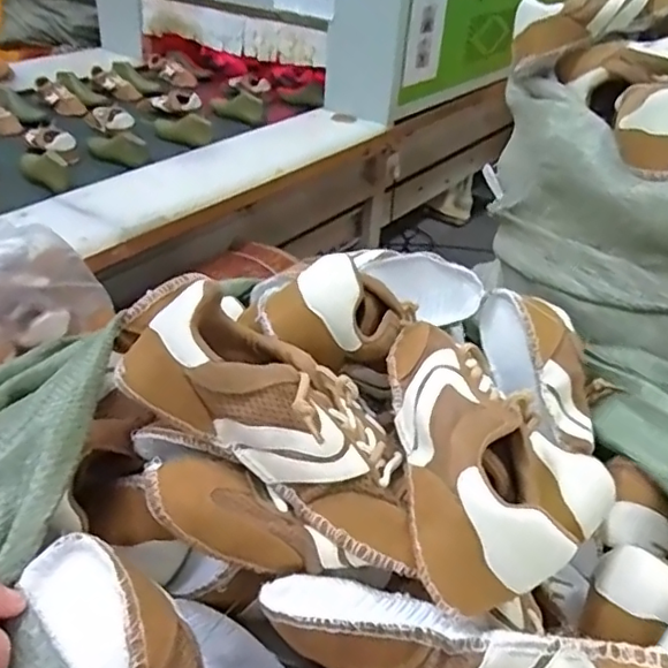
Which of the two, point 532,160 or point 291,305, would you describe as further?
point 532,160

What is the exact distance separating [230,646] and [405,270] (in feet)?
1.129

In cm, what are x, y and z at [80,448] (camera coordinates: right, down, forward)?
(-13.8, 6.2, 36.0)

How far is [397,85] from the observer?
77.30 inches

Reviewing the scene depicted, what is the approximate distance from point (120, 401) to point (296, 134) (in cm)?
162.1

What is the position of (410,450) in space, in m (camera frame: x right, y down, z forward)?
(0.046, 0.071, 0.401)

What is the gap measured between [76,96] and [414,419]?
6.489 ft

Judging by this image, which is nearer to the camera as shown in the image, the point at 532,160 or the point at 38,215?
the point at 532,160

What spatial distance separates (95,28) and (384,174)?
1259mm

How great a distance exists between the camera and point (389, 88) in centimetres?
196.2

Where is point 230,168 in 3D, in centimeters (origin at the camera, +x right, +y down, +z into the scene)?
(-27.0, -43.3, 173.4)

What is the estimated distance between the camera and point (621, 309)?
0.612 m

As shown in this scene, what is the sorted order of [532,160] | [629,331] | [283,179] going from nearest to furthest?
[629,331] → [532,160] → [283,179]

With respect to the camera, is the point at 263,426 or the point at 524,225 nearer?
the point at 263,426

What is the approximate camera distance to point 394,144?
2388 millimetres

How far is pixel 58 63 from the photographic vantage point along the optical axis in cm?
221.1

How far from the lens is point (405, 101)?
6.756 feet

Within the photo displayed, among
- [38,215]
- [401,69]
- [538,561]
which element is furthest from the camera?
[401,69]

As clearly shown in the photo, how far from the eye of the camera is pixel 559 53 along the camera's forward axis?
728mm

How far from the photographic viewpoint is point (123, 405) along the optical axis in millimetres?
409

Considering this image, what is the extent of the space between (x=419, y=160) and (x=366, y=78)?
86.1 cm

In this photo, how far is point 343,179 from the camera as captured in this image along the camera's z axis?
2290 millimetres

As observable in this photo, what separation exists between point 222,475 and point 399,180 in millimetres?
2253
